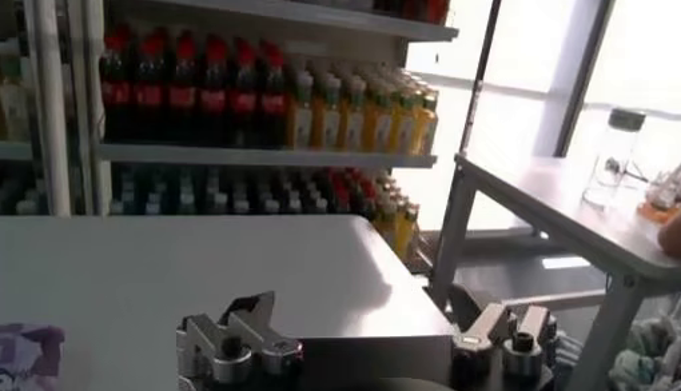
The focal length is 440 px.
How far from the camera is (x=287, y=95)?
44.17 inches

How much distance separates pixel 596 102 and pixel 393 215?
5.213ft

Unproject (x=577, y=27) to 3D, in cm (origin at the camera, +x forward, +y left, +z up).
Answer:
(203.4, -112.4, 79.6)

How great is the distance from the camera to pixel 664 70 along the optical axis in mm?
2280

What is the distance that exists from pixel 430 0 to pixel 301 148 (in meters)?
0.522

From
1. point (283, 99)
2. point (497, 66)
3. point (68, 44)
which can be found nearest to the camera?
point (68, 44)

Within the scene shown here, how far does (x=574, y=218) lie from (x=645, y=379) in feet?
2.318

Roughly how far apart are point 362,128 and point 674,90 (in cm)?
218.4

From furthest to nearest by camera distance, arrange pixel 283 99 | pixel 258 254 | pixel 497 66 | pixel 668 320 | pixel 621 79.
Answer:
pixel 621 79, pixel 497 66, pixel 668 320, pixel 283 99, pixel 258 254

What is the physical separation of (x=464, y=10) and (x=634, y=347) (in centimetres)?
134.9

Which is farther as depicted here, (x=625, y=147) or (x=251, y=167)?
(x=251, y=167)

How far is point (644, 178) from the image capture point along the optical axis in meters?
1.126

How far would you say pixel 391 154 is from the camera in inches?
48.78

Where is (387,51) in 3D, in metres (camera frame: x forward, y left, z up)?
(1.517, -0.166, 0.500)

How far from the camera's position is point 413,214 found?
1.314 meters

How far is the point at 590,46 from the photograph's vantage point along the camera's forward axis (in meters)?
2.051

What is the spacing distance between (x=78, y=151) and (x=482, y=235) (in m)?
2.019

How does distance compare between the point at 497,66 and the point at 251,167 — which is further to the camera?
the point at 497,66

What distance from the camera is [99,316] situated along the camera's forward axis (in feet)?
1.274

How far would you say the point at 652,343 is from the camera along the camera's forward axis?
1.261 metres

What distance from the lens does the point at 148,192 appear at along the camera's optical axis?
1201 mm

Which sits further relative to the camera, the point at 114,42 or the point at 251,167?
the point at 251,167

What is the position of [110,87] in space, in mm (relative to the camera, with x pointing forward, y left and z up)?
(976, 508, 239)
